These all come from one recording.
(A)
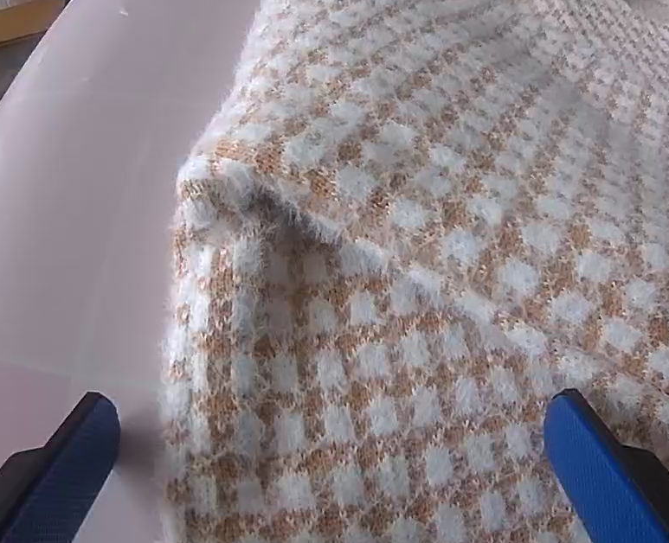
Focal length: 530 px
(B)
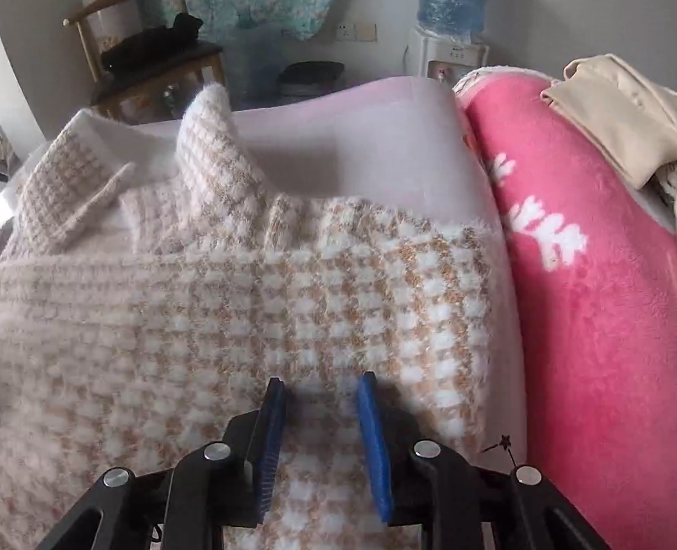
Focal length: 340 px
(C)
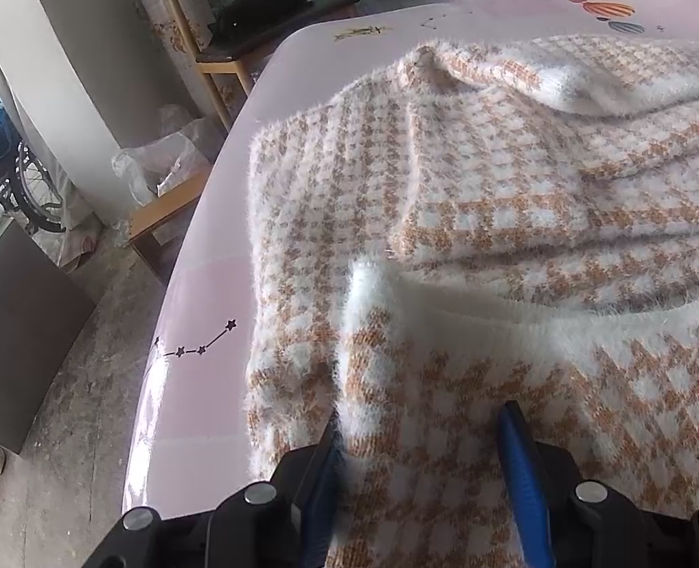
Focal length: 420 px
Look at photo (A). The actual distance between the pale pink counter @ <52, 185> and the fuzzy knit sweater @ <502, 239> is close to 13.0 cm.
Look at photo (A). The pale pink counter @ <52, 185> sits 14.6 cm from the camera.
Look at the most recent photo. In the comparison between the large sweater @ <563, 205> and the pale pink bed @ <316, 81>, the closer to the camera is the large sweater.
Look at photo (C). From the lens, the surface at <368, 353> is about 10.9 cm away.
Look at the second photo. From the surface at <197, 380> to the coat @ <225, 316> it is 2.6 cm.
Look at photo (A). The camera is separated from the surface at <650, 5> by 27.1 cm.
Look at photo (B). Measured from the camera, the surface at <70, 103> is 97.5 cm away.
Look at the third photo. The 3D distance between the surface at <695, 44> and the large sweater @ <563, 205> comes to 21.8 cm.
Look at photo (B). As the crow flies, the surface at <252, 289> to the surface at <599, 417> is 14.5 cm.
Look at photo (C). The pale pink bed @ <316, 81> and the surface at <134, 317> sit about 91.7 cm from each other.
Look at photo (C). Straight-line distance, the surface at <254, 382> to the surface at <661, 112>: 20.6 cm.
